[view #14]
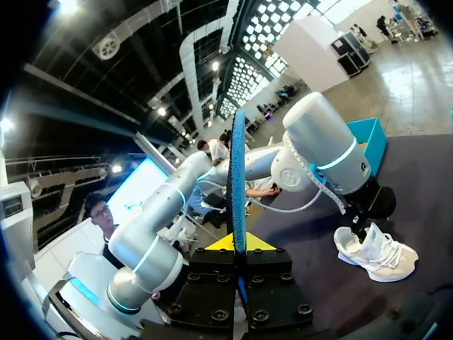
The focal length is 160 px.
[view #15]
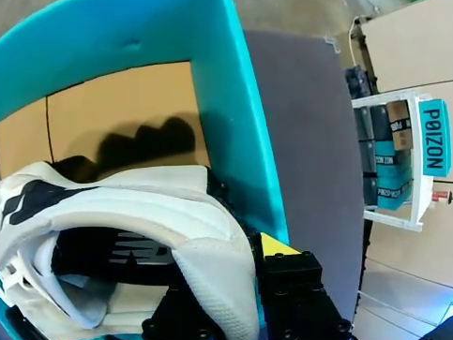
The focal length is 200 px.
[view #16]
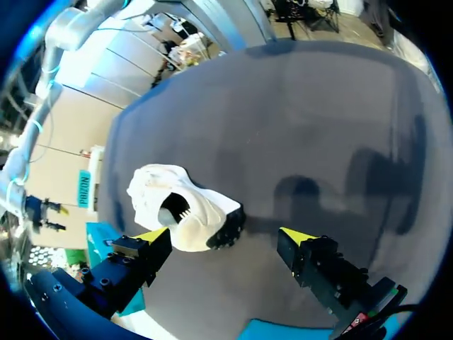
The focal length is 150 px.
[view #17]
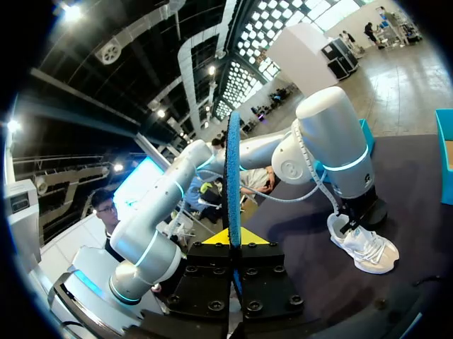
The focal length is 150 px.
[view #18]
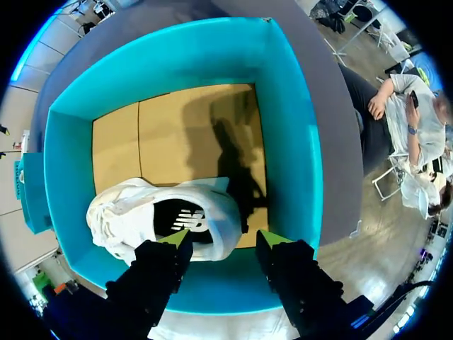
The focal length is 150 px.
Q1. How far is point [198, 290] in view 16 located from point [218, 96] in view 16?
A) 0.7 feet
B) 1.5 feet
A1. B

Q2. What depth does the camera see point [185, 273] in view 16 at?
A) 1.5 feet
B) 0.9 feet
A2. B

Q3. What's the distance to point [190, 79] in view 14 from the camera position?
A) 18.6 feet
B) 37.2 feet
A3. A

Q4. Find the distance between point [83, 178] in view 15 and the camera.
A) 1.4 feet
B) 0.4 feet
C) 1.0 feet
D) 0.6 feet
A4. D

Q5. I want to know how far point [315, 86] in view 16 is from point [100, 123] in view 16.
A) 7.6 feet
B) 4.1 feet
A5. A

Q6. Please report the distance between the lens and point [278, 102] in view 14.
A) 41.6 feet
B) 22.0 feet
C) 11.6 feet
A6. B

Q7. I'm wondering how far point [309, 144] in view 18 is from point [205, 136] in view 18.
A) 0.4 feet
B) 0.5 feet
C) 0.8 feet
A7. B

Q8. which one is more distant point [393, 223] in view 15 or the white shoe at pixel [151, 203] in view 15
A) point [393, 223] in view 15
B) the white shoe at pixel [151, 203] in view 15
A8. A

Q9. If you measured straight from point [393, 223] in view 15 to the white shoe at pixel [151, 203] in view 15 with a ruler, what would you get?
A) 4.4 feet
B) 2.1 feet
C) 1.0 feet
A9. A

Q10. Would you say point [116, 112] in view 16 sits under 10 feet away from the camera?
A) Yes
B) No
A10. A

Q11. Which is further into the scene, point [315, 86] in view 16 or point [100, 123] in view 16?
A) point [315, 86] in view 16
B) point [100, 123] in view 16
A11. B

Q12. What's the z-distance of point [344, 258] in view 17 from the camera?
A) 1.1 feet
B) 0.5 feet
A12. A

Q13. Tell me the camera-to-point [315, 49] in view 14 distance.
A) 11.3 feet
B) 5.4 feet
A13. A

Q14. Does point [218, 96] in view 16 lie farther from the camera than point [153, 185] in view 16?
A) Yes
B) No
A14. A

